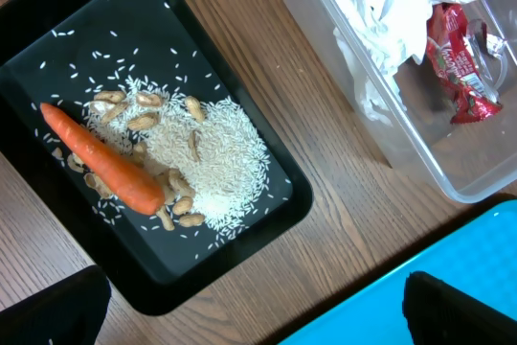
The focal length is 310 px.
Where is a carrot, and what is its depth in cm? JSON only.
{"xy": [136, 188], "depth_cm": 26.2}
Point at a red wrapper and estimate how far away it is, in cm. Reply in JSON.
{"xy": [472, 95], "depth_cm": 24.3}
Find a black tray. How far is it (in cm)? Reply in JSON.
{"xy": [23, 20], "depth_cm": 25.0}
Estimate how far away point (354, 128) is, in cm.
30.2
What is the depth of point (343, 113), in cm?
30.0
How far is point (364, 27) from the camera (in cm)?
25.6
